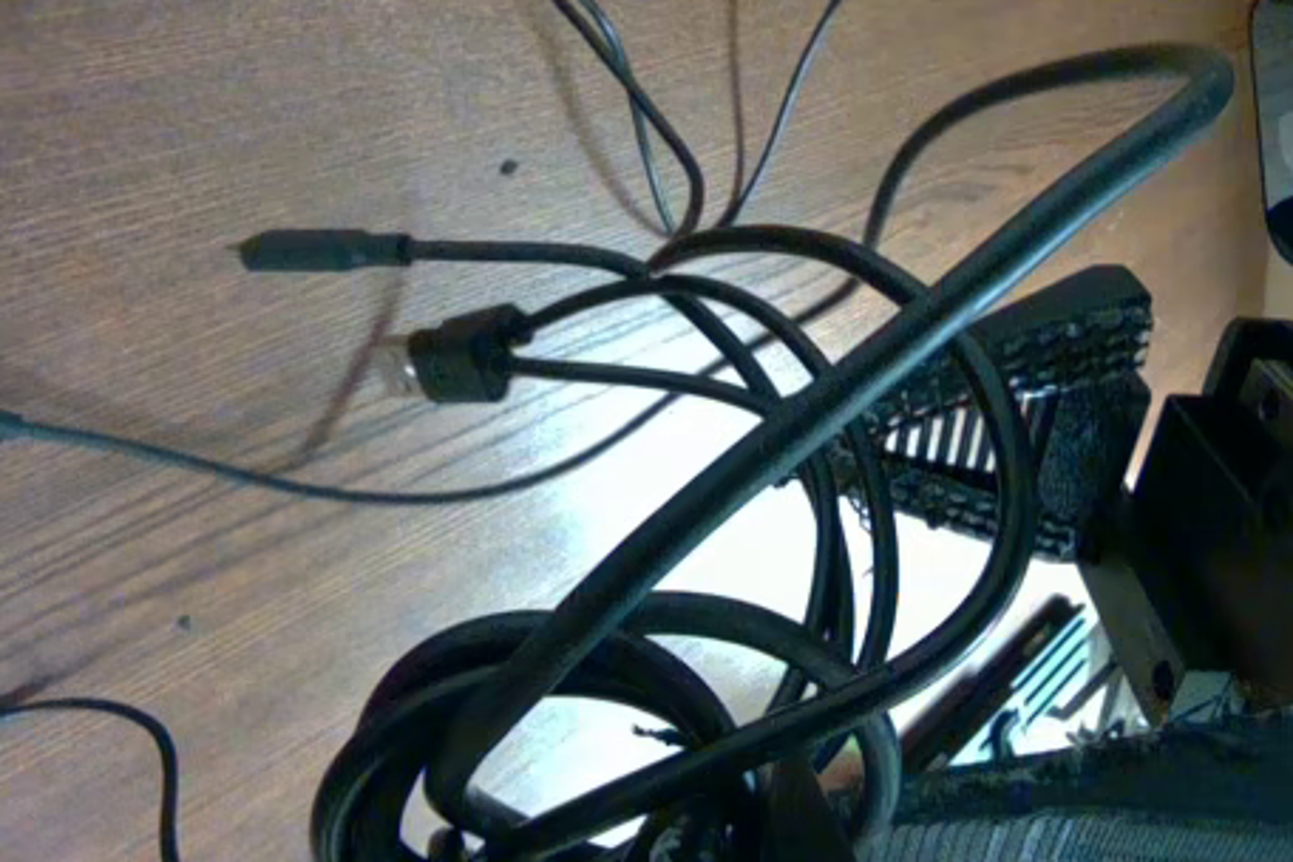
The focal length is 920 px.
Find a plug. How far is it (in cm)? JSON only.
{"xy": [284, 250], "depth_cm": 27.0}
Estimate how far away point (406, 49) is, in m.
0.28
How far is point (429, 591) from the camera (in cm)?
33.0
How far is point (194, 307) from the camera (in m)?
0.26
